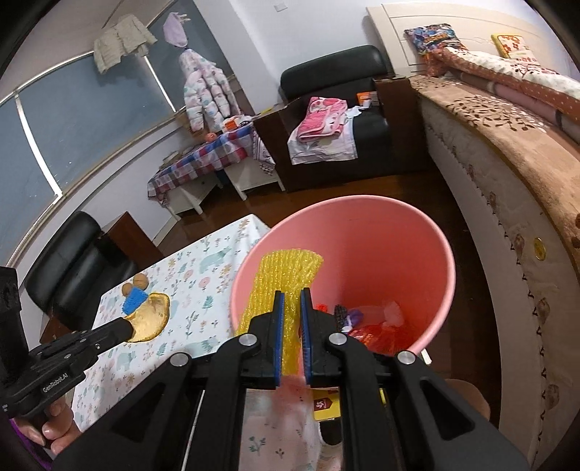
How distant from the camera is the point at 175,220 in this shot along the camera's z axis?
2.126 m

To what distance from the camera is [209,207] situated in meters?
1.968

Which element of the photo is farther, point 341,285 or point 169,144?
point 169,144

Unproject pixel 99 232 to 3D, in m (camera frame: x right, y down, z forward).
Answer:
(-1.388, -0.047, 1.171)

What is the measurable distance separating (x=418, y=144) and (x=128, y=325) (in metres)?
1.305

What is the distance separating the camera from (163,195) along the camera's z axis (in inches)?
73.30

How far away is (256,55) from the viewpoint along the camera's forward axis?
52.72 inches

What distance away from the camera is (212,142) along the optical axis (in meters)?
1.389

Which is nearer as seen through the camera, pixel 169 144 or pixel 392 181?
pixel 392 181

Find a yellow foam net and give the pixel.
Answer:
[281,279]

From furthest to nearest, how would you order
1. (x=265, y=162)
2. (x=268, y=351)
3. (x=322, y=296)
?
1. (x=265, y=162)
2. (x=322, y=296)
3. (x=268, y=351)

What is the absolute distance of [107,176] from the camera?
137.3 centimetres

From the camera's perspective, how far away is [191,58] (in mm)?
1165

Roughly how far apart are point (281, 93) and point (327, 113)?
743mm

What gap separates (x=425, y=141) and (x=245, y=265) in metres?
1.174

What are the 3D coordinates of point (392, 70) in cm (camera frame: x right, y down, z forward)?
(72.5, -119.8, 112.9)

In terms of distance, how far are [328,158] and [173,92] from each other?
206.5cm

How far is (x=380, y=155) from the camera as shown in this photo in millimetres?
1090
